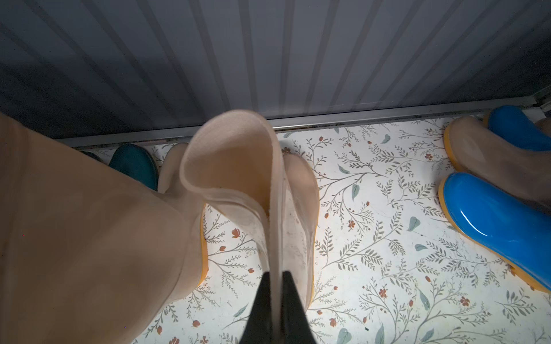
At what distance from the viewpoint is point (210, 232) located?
34.5 centimetres

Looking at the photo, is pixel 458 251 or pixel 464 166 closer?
pixel 458 251

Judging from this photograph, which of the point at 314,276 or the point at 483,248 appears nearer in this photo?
the point at 314,276

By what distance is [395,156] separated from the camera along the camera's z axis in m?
0.400

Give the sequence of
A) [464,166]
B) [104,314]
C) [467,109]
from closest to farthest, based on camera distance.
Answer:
[104,314], [464,166], [467,109]

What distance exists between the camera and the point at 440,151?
1.331 ft

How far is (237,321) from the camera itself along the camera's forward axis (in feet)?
1.004

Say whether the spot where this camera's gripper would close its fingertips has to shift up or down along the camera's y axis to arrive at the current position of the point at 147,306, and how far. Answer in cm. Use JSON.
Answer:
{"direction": "down", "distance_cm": 6.9}

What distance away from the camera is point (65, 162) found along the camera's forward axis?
0.463 ft

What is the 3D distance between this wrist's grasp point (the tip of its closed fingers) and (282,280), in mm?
13

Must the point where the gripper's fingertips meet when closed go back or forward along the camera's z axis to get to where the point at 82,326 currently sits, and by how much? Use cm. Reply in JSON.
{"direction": "forward", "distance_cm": 3.2}

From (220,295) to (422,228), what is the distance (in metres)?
0.377

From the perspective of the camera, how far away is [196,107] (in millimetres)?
380

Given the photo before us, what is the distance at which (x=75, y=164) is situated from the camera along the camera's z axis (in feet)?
0.489

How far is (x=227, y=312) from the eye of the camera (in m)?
0.309

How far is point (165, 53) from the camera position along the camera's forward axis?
27.1cm

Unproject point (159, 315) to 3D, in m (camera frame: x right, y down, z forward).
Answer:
(-0.184, 0.215, 0.306)

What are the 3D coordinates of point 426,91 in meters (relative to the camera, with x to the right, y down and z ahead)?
(0.328, -0.162, 0.417)

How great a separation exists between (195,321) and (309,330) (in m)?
0.330

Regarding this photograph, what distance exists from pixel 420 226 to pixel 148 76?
53.0 centimetres

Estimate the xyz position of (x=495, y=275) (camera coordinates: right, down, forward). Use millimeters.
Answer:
(386, 172, 336)

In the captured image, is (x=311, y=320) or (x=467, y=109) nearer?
(x=311, y=320)

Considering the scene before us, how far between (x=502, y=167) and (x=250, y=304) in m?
0.489

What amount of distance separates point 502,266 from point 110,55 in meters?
0.706

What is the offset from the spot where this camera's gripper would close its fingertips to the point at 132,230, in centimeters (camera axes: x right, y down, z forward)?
(-13.7, 0.2, 8.9)

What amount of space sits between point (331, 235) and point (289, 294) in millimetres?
295

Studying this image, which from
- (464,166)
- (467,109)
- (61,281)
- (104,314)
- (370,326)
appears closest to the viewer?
(61,281)
